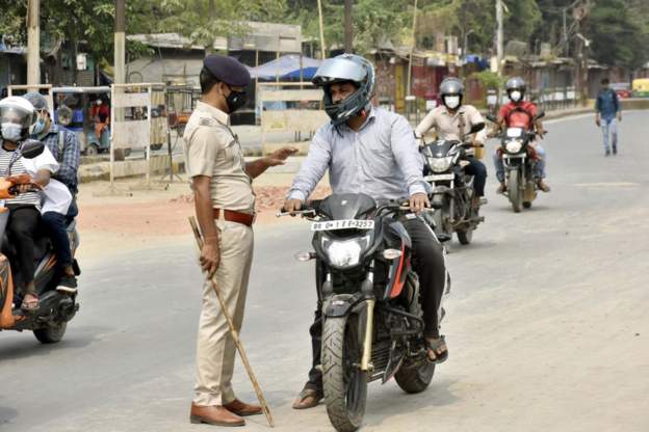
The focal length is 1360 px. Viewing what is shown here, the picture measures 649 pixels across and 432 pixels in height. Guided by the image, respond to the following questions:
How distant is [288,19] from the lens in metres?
60.1

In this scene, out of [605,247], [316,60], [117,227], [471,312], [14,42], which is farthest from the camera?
[316,60]

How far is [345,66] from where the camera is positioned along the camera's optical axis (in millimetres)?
6621

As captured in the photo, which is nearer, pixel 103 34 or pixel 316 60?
pixel 103 34

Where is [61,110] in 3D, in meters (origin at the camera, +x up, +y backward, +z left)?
(1.23, -15.80, 3.05)

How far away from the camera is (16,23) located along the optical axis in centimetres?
3014

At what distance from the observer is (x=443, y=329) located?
9.09 meters

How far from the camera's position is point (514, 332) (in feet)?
29.2

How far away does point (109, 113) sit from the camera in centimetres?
3159

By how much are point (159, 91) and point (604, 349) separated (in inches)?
641

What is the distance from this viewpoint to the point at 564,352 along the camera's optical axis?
812 cm

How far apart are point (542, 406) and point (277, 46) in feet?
128

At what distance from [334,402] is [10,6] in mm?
25678

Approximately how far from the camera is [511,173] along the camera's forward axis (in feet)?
56.6

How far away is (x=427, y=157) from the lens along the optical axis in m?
13.5

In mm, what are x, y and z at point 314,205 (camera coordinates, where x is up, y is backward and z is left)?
(52, -6477, 47)

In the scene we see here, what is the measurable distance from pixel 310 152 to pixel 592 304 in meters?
3.81

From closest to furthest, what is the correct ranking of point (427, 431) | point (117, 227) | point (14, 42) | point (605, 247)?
point (427, 431)
point (605, 247)
point (117, 227)
point (14, 42)

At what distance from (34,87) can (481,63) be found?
171ft

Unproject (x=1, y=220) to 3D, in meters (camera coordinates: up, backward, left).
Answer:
(-0.03, -8.07, 1.92)

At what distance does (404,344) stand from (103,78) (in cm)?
3212

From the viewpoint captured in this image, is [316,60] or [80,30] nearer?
[80,30]

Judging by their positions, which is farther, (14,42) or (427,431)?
(14,42)
